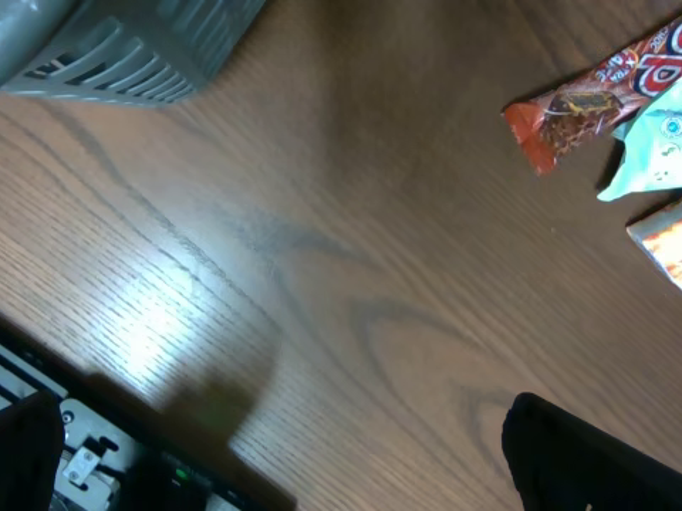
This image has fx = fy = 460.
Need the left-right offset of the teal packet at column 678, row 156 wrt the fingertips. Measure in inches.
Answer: Right by 9.7 in.
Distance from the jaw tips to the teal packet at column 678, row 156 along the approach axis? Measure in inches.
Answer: 8.3 in.
